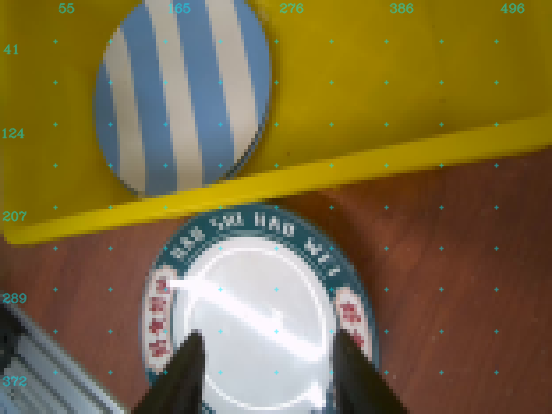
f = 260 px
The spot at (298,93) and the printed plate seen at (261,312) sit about 19 cm from each other.
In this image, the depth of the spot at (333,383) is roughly 21 cm.
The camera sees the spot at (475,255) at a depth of 20 cm.
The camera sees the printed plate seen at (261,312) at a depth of 23 cm.
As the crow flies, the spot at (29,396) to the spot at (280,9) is 50 cm.
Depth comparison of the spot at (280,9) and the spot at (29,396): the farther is the spot at (29,396).
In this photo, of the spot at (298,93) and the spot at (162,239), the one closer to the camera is the spot at (298,93).
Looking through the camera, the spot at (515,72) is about 13 cm away.
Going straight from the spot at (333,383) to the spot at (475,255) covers 14 cm.
